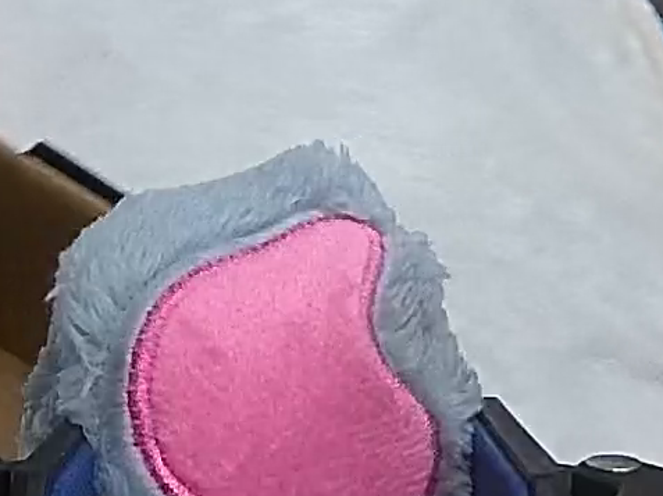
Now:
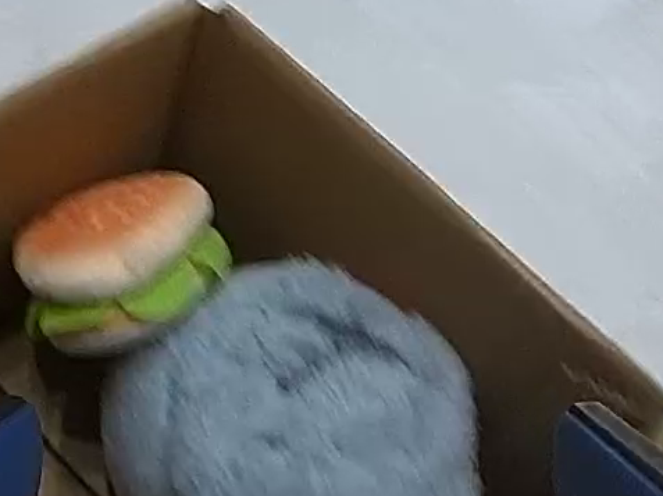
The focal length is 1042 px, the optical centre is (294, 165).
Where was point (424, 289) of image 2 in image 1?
hidden
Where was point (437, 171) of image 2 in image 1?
hidden
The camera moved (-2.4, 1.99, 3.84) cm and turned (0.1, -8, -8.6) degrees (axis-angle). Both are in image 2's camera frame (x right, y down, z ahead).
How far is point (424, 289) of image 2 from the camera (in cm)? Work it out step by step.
In image 1: hidden, so can't triangulate
Depth by eye ~ 24.2 cm
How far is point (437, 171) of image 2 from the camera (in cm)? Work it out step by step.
In image 1: hidden, so can't triangulate
Depth by eye ~ 38.0 cm
